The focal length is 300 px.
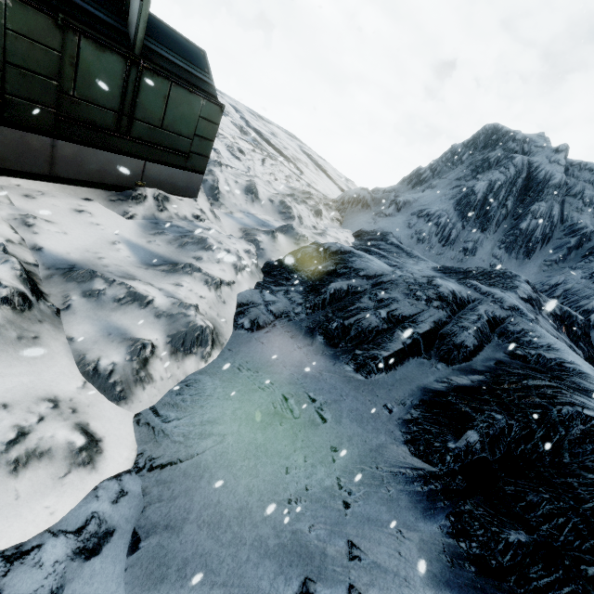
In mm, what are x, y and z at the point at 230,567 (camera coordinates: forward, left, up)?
(2770, 619, -2523)

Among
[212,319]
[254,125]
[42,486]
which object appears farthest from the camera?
[254,125]

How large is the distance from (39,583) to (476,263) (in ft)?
67.1

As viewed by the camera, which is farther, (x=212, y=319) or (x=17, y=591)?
(x=212, y=319)

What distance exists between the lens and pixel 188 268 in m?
5.47

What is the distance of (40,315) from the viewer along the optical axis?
3.69m

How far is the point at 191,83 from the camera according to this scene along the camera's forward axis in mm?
7078

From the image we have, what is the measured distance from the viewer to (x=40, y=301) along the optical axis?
3742 millimetres

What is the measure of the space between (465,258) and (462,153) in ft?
31.8

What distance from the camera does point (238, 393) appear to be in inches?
175

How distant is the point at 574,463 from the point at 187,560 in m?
4.64

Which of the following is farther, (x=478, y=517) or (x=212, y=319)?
(x=212, y=319)

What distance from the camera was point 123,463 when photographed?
325 cm

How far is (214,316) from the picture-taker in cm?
544

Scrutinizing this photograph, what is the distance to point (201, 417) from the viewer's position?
3.95 m

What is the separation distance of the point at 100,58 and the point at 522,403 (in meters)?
9.22

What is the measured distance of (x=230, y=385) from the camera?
4.52 metres

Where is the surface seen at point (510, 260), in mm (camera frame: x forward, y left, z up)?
(17750, -12786, 2191)

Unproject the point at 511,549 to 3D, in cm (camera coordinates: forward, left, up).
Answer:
(314, -227, -267)

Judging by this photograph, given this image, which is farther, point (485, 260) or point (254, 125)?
point (254, 125)

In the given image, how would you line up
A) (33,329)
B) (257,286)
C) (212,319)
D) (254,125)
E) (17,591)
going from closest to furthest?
(17,591) < (33,329) < (212,319) < (257,286) < (254,125)

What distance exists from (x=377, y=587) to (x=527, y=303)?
31.2 feet

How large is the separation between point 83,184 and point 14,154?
118cm
